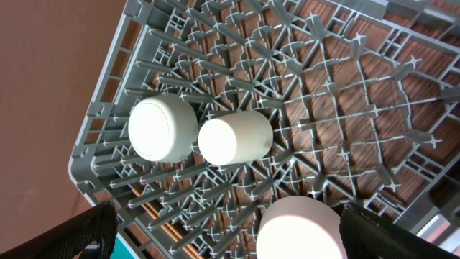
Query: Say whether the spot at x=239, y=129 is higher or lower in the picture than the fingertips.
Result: higher
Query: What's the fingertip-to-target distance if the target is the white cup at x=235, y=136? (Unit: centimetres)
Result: 17.6 centimetres
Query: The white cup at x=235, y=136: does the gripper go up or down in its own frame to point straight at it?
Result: down
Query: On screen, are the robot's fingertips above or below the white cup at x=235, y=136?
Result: below
